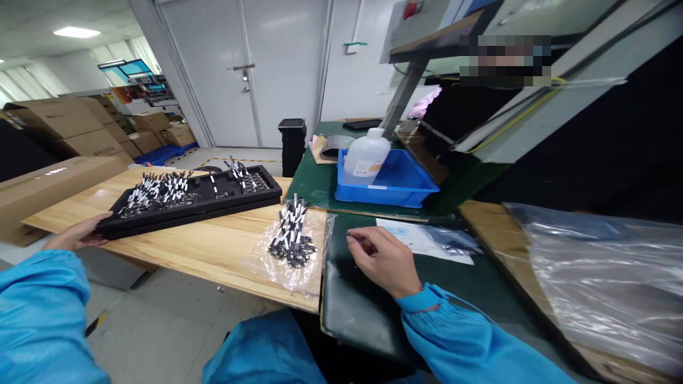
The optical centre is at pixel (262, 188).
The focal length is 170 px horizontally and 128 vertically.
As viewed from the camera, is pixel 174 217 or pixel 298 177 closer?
pixel 174 217

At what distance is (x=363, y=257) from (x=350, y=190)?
9.60 inches

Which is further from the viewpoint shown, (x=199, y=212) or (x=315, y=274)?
(x=199, y=212)

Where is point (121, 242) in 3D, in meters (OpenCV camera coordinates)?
(-0.384, 0.196, 0.461)

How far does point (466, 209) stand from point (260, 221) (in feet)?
1.692

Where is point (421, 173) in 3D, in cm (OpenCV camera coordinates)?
(42.0, -5.2, 44.5)

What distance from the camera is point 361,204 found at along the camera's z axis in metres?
0.463

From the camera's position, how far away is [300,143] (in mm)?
1176

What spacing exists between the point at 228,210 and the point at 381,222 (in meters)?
0.406

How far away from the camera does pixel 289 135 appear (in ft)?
3.724

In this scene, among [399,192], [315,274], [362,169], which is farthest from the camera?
[362,169]

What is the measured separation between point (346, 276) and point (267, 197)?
0.948 ft

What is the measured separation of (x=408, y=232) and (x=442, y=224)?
98 mm

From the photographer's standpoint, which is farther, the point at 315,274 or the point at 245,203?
the point at 245,203

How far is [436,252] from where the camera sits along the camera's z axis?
34.7 cm

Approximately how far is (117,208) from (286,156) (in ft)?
3.355

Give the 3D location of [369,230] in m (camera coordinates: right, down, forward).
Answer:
(0.181, 0.095, 0.284)

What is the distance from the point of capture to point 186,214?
0.467 m

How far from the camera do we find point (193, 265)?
0.376 meters

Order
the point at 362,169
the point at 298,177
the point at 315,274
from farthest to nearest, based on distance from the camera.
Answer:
the point at 298,177
the point at 362,169
the point at 315,274

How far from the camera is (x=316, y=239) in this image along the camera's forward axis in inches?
15.60

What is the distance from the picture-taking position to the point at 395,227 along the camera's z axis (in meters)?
0.408

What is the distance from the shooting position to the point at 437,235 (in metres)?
0.379
